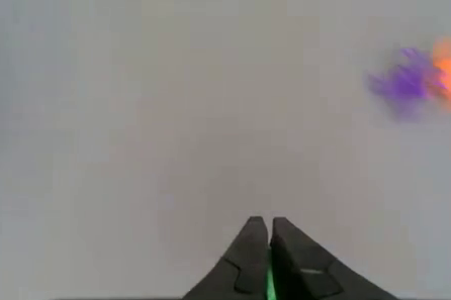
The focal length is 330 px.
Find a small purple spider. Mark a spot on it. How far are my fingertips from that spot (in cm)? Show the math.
Where the fingertips would meet: at (270, 235), depth ≈ 10.9 cm
Small purple spider: at (401, 86), depth ≈ 15.7 cm
Ahead = object depth - fingertip depth = 15.7 - 10.9 = 4.8 cm
Right of the fingertips ≈ 6.8 cm
Down from the fingertips ≈ -6.3 cm
Total distance = sqrt(ahead^2 + right^2 + down^2) = sqrt(4.8^2 + 6.8^2 + (-6.3)^2) = 10.4 cm
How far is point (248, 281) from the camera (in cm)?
6.4
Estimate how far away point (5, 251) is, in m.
0.164
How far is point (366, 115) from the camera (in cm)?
15.8
